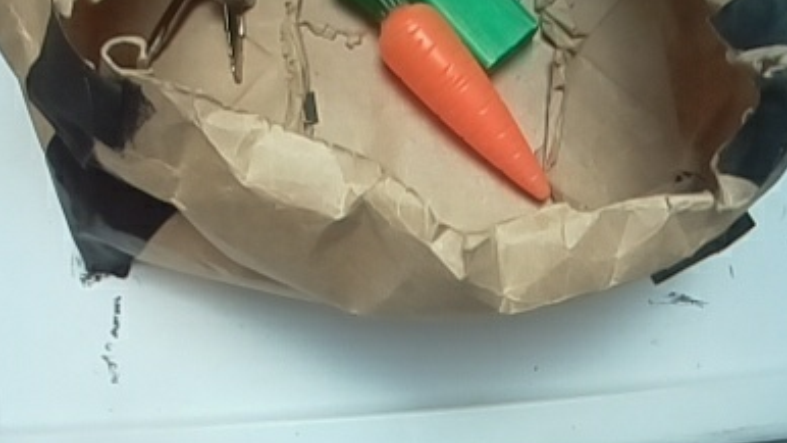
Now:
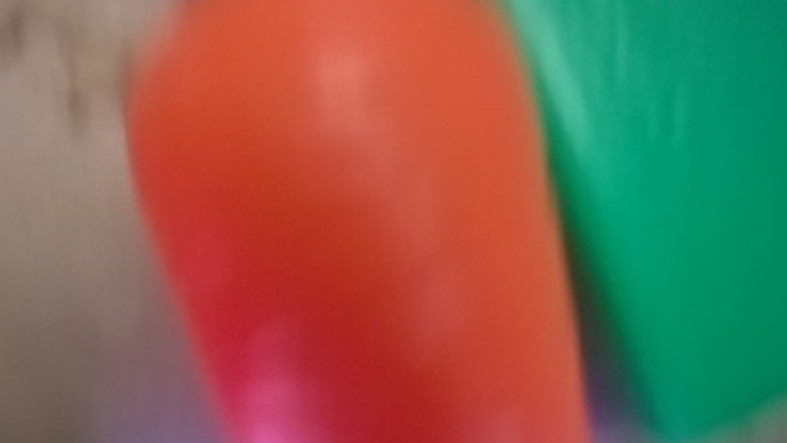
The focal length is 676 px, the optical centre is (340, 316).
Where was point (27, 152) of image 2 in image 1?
[344, 58]
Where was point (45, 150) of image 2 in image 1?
[347, 57]
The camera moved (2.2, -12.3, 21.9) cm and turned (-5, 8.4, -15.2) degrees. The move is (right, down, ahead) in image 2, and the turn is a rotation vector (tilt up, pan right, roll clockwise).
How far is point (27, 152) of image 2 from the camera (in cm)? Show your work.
In image 1: (344, 58)
Lens distortion: small
With the camera's turn undone = (344, 58) rotated by (5, -8.4, 15.2) degrees = (322, -15)
Disparity in x = 322 - 27 = 295 px
Pixels from centre = 322 - 340 = -18 px
Depth = (focal length × move right - pixels from centre × move ahead) / disparity = (676 × 2.2 - (-18) × 21.9) / 295 = (1487.2 - (-394.2)) / 295 = 1881.4 / 295 = 6.4 cm
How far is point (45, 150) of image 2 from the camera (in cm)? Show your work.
In image 1: (347, 57)
Lens distortion: small
With the camera's turn undone = (347, 57) rotated by (5, -8.4, 15.2) degrees = (326, -15)
Disparity in x = 326 - 45 = 281 px
Pixels from centre = 326 - 340 = -14 px
Depth = (focal length × move right - pixels from centre × move ahead) / disparity = (676 × 2.2 - (-14) × 21.9) / 281 = (1487.2 - (-306.6)) / 281 = 1793.8 / 281 = 6.4 cm
